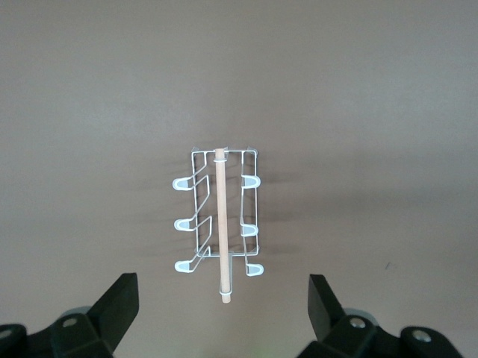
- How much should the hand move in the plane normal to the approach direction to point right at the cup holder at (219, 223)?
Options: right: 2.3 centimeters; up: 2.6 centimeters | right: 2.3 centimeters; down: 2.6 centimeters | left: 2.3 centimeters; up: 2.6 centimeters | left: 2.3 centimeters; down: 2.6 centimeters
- left: 2.3 centimeters; down: 2.6 centimeters
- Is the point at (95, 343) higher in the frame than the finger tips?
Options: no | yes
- no
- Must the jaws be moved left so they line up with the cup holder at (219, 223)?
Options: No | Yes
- Yes
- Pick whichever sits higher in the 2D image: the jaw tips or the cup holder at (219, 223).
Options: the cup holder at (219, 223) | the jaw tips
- the cup holder at (219, 223)
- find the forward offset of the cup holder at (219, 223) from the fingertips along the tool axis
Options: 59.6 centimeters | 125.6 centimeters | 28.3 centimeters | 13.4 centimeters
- 28.3 centimeters
